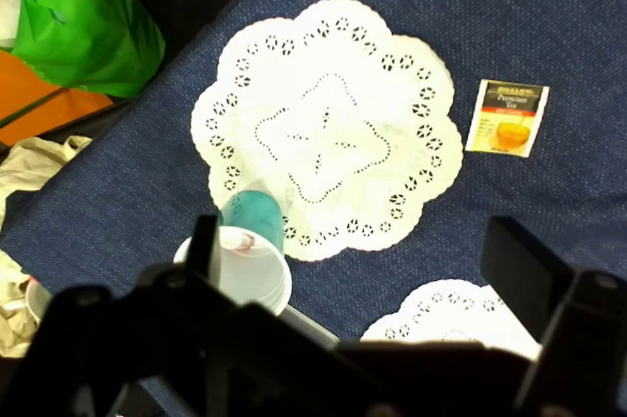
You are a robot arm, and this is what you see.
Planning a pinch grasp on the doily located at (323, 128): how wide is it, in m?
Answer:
0.238 metres.
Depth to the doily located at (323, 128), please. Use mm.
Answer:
461 millimetres.
